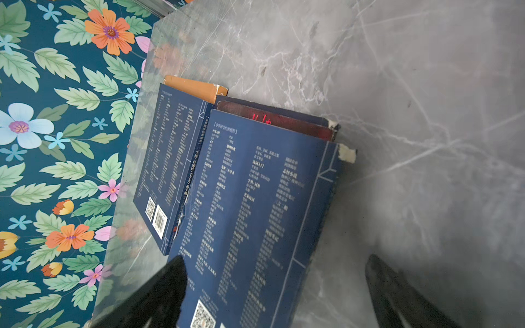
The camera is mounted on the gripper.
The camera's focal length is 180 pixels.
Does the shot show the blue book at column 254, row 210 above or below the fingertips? above
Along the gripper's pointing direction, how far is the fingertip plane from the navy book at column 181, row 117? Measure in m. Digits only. 0.163
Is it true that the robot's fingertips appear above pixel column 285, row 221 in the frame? no
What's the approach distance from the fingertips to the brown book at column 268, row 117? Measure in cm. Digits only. 9.1
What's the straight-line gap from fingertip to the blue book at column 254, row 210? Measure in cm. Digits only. 5.0
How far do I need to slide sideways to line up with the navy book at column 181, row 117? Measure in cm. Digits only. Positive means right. -11.4
